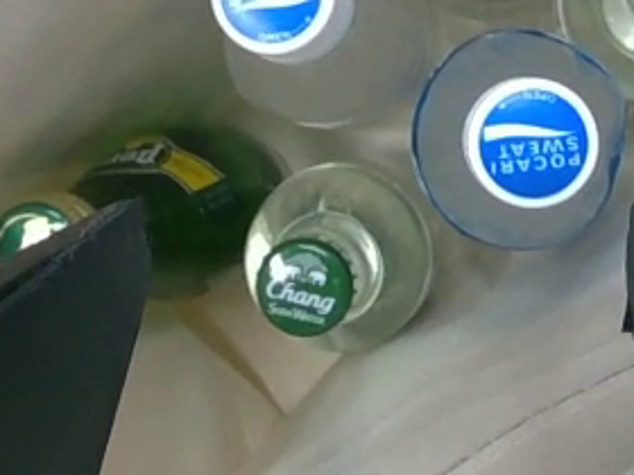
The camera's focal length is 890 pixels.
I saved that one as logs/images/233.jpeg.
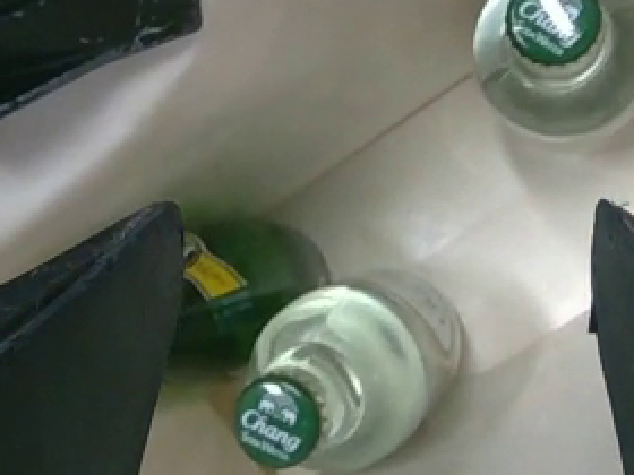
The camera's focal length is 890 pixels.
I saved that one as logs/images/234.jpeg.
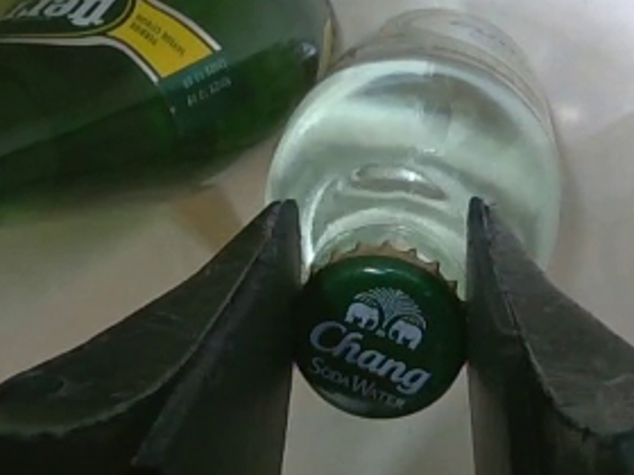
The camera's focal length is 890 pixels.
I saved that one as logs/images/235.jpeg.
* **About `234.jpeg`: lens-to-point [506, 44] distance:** 26.3 cm
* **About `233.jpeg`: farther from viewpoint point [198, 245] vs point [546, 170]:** Point [198, 245]
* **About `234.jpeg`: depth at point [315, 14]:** 30.0 cm
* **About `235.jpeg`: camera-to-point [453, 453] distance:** 3.3 cm
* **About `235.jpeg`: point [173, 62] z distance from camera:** 18.9 cm
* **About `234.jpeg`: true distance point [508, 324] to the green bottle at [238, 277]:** 13.7 cm
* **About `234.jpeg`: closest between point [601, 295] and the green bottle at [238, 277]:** Point [601, 295]
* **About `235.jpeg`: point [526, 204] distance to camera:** 16.2 cm
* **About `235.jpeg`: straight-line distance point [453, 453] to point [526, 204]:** 13.5 cm
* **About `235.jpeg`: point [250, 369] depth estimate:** 8.3 cm
